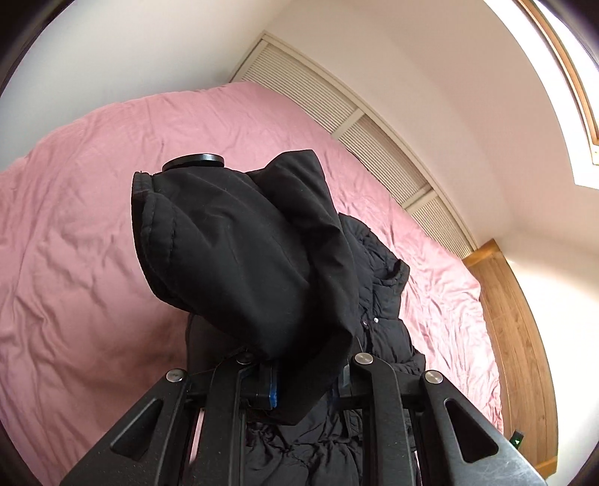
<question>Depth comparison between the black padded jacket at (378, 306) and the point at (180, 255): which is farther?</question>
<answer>That would be the black padded jacket at (378, 306).</answer>
